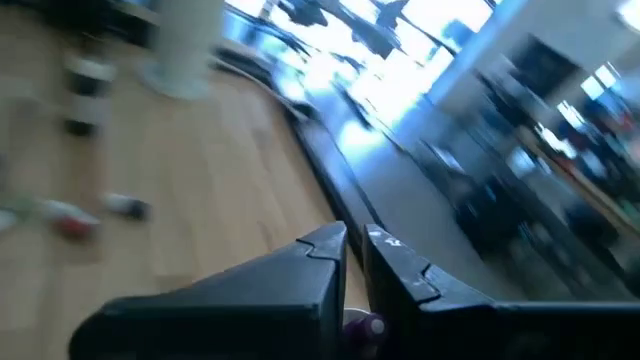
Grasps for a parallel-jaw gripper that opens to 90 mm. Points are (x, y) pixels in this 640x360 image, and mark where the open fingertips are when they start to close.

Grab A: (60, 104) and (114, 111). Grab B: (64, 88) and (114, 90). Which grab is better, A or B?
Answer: B

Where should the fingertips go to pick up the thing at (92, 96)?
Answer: [[61, 82], [112, 91]]

